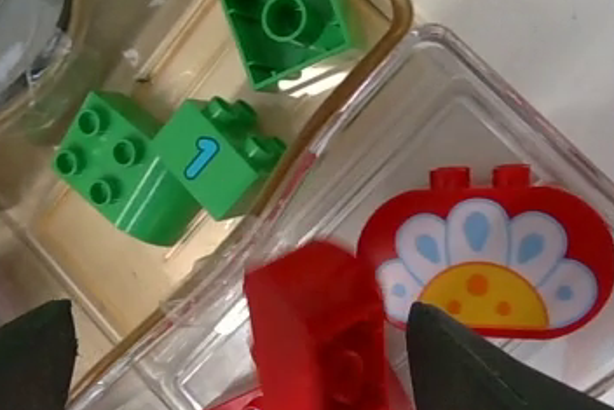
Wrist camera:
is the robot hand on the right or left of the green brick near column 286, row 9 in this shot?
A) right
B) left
B)
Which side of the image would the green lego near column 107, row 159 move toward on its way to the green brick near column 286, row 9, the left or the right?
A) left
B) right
B)
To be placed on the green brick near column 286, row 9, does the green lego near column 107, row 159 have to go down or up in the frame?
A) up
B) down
A)
